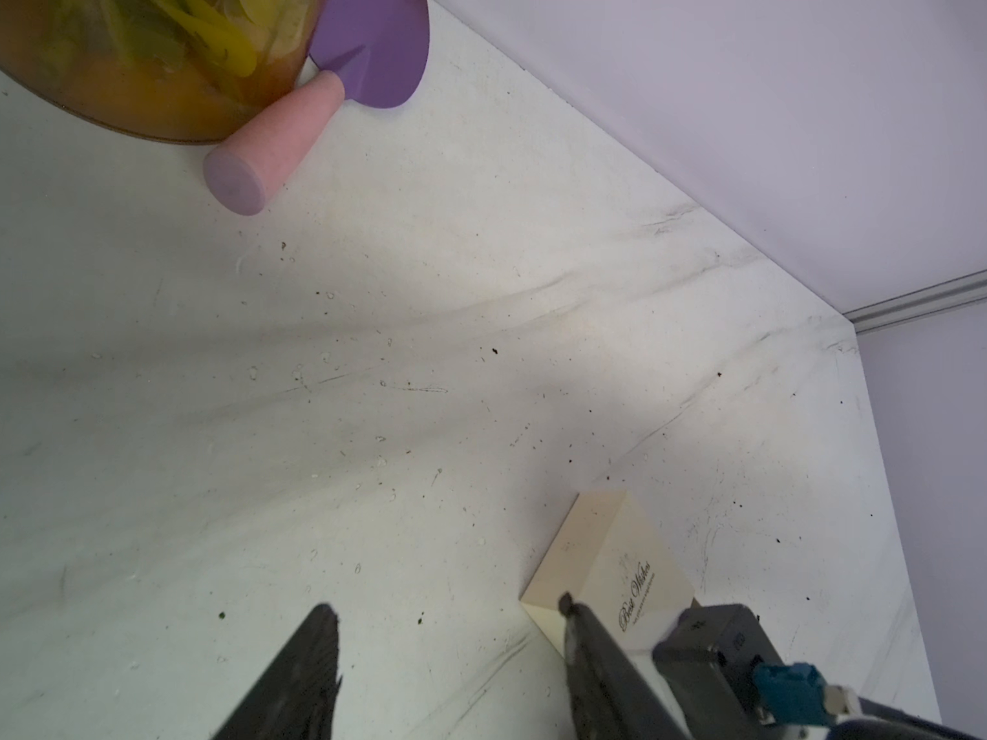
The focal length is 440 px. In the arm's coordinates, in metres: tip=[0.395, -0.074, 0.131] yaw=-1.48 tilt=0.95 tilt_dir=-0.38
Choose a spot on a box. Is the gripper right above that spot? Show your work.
Box: at (606, 561)
Going straight down, the gripper lands at: (316, 589)
Offset right in the picture ≈ 0.141 m
Offset up in the picture ≈ 0.009 m
Picture right, in the arm's axes = (cos(yaw), sin(yaw)) = (cos(-1.48), sin(-1.48)) = (0.091, -0.996)
Picture up, in the arm's axes = (-sin(yaw), cos(yaw)) = (0.996, 0.091)
Move = offset right × picture right + offset up × picture up = 0.141 × (0.091, -0.996) + 0.009 × (0.996, 0.091) = (0.022, -0.140) m
New position = tip + move = (0.395, -0.074) + (0.022, -0.140) = (0.417, -0.214) m
Distance to move = √(0.022² + (-0.140)²) = 0.142 m
Lined up (within 0.02 m)? 0.142 ≥ 0.02, so no
